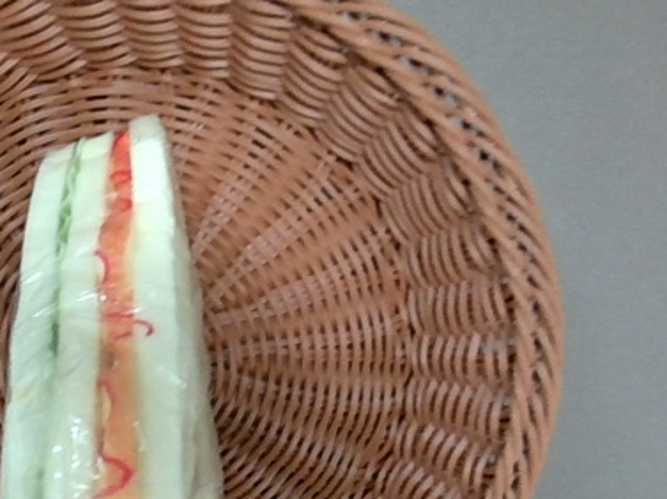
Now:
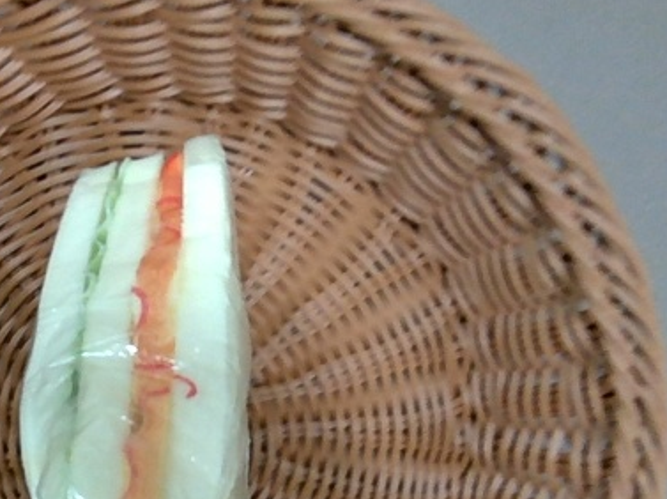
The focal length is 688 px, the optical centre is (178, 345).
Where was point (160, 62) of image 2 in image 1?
[115, 34]
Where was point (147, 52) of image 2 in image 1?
[103, 26]
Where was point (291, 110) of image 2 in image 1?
[232, 69]
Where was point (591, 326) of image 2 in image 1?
[491, 240]
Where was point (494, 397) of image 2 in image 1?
[426, 312]
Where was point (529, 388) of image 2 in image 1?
[451, 300]
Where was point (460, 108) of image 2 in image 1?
[368, 60]
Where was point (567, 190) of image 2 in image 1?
[461, 123]
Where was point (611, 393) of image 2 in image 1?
[511, 297]
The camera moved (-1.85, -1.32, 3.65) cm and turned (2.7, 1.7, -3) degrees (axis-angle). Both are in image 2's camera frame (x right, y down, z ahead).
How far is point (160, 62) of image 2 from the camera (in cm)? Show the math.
Match in image 1: (115, 34)
Lens distortion: small
Without the rotation = (115, 34) rotated by (-2.7, -1.7, 3) degrees = (111, 68)
Parallax in x = 111 - 160 = -49 px
Pixels from centre = 111 - 178 = -67 px
Depth = (focal length · move right - pixels from centre · move ahead) / parallax = (688 · (-1.85) - (-67) · 3.65) / (-49) = (-1272.8 - (-244.55)) / (-49) = -1028.25 / (-49) = 21.0 cm
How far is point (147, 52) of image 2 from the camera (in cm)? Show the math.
Match in image 1: (103, 26)
Lens distortion: small
Without the rotation = (103, 26) rotated by (-2.7, -1.7, 3) degrees = (100, 60)
Parallax in x = 100 - 147 = -47 px
Pixels from centre = 100 - 178 = -78 px
Depth = (focal length · move right - pixels from centre · move ahead) / parallax = (688 · (-1.85) - (-78) · 3.65) / (-47) = (-1272.8 - (-284.7)) / (-47) = -988.1 / (-47) = 21.0 cm
